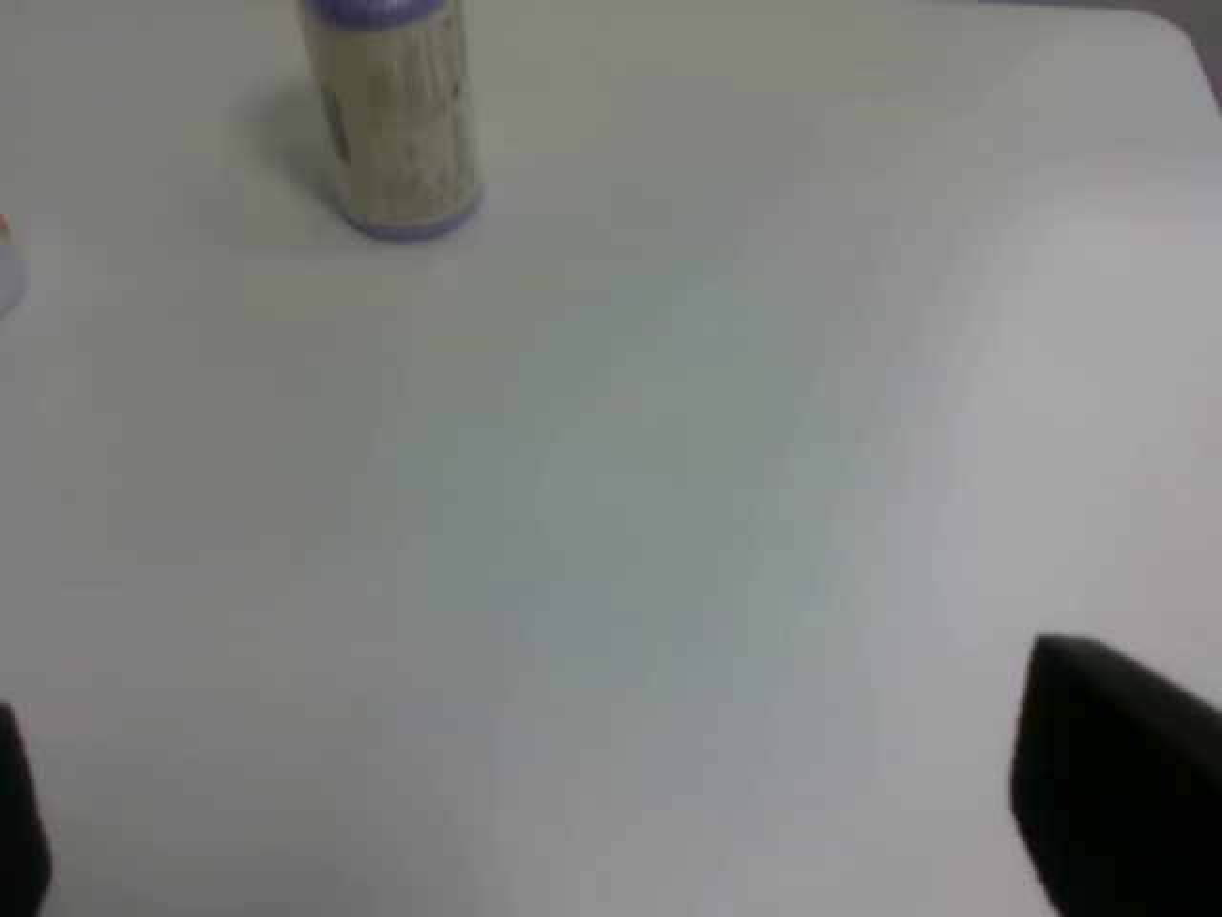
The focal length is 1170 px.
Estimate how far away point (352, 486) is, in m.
0.44
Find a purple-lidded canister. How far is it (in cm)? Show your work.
Location: (392, 115)
Endpoints: (326, 124), (472, 108)
Size in pixels = √((472 - 326)² + (124 - 108)²) = 147 px
Real size ≈ 6.0 cm
Distance = focal length × real size / size in pixels = 1170 × 6.0 / 147 = 47.8 cm
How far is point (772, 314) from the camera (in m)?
0.49
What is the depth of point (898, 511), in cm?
43.7
